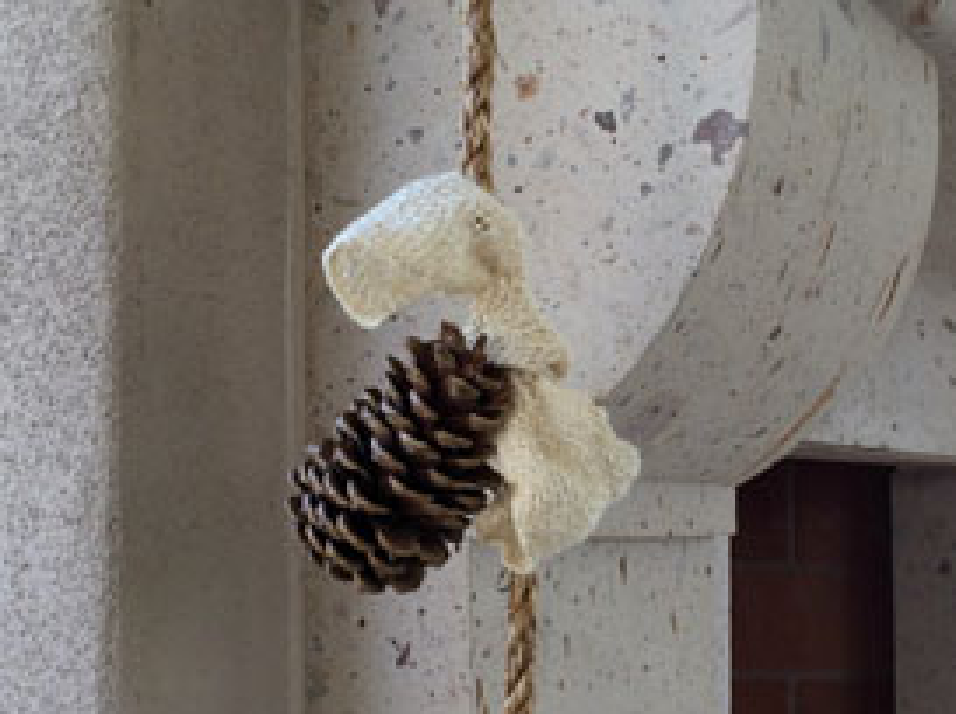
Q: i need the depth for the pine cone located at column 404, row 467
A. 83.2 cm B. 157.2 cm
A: A.
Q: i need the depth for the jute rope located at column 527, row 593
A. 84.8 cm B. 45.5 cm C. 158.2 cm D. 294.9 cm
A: A.
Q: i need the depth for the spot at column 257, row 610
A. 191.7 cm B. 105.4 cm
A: B.
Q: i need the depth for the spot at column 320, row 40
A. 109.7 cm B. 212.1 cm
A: A.
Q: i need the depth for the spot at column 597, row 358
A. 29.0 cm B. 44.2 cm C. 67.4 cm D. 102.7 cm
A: D.
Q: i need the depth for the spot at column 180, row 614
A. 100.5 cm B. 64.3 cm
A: A.
